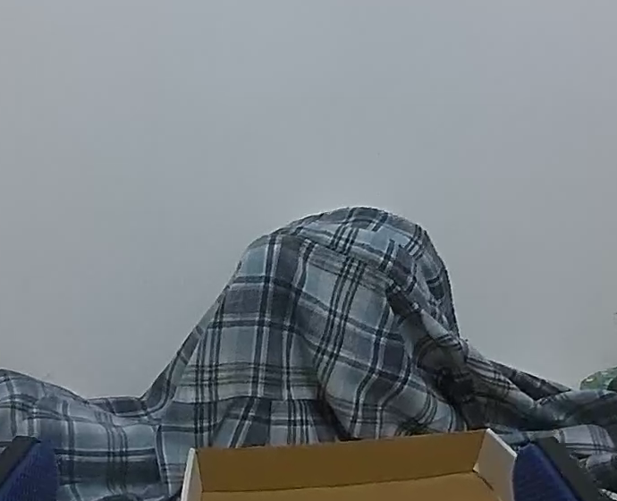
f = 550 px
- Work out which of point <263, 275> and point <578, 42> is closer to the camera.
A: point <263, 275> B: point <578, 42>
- A
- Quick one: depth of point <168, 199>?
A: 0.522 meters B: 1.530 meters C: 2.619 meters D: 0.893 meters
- A
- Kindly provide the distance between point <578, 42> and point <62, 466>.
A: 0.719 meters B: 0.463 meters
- A
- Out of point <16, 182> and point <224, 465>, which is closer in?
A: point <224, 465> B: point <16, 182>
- A
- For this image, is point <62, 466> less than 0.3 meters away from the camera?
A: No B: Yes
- A
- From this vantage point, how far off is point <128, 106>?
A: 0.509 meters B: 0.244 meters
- A
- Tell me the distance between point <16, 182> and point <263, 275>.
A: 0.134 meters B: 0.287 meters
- B
